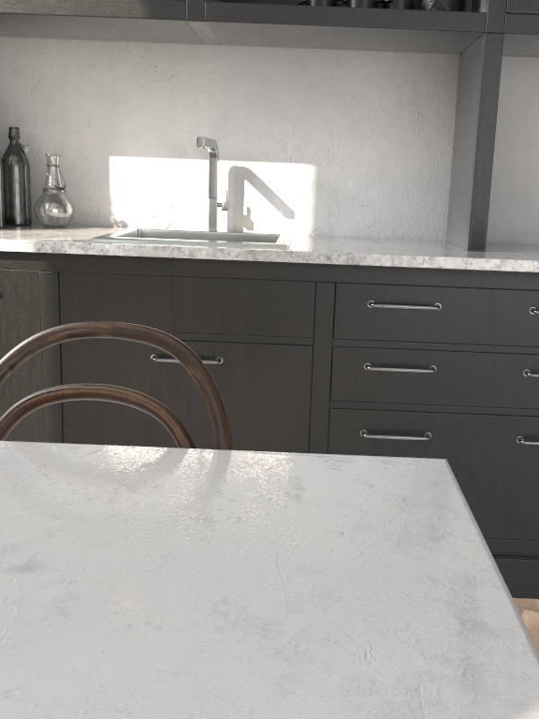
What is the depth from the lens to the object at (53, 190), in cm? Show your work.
Opposite edges: (54, 154), (53, 227)
Physical size across the line of sight ≈ 22.9 cm
Size in the image = √((54 − 53)² + (227 − 154)²) = 73 px
Focal length ≈ 830 px
Depth = focal length × physical size ÷ size in the image = 830 × 22.9 ÷ 73 = 260.4 cm
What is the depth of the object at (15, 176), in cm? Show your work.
Opposite edges: (14, 126), (18, 226)
Physical size across the line of sight ≈ 31.3 cm
Size in the image = √((18 − 14)² + (226 − 126)²) = 100 px
Depth = focal length × physical size ÷ size in the image = 830 × 31.3 ÷ 100 = 259.8 cm
